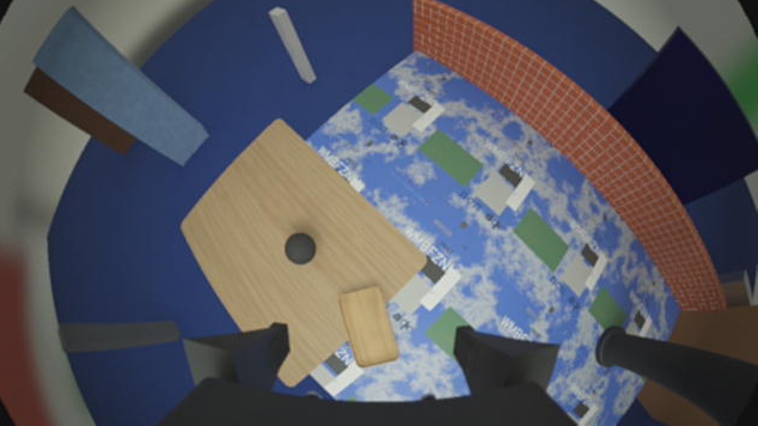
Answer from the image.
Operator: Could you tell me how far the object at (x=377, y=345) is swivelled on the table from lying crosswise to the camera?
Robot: 74°
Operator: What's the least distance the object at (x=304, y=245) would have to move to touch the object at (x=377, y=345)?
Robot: 0.078 m
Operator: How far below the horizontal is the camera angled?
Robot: 74°
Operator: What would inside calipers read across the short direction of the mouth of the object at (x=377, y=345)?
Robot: 0.073 m
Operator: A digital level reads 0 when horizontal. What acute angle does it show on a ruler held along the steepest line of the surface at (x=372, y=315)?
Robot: 0°
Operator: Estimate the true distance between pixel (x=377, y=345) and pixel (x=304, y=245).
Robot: 0.210 m
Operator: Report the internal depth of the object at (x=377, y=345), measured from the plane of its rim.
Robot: 0.009 m
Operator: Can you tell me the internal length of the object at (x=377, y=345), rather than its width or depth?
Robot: 0.132 m
